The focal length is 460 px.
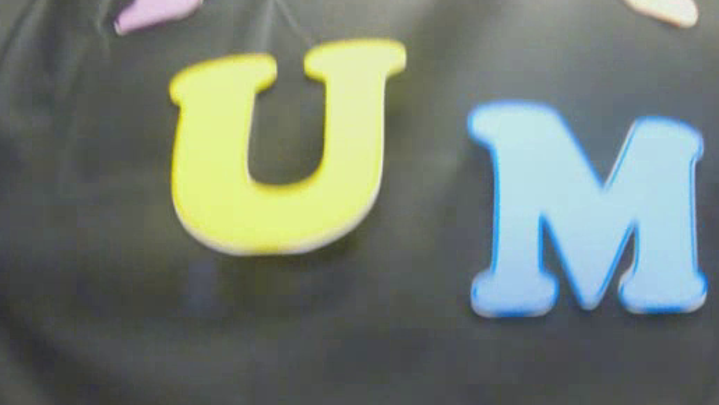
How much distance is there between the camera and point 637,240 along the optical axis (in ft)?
1.825

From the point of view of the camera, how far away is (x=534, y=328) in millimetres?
554

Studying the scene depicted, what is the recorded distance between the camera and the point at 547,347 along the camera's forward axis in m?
0.548

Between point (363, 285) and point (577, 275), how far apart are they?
0.298m

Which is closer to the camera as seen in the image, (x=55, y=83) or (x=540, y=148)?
(x=540, y=148)

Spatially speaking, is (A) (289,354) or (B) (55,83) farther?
(B) (55,83)

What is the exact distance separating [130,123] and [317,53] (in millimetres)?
311

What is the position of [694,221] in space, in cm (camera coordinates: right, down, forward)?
(50.7, -0.5, 54.9)

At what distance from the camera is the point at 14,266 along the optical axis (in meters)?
0.625

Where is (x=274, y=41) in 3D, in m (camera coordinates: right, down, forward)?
(-0.131, -0.291, 0.646)

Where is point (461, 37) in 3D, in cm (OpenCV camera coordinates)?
(14.1, -28.9, 61.6)

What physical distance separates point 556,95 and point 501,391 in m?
0.492

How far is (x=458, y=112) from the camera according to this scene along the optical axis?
1.965ft

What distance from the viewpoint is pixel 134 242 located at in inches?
23.98

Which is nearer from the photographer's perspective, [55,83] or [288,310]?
[288,310]

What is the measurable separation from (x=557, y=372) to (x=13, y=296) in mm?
931

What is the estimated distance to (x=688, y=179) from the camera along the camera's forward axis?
55.8 cm

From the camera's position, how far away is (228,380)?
58.6 centimetres

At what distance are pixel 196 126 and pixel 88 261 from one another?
11.42 inches

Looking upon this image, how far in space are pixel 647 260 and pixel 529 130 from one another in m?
0.272

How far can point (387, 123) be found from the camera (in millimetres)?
604
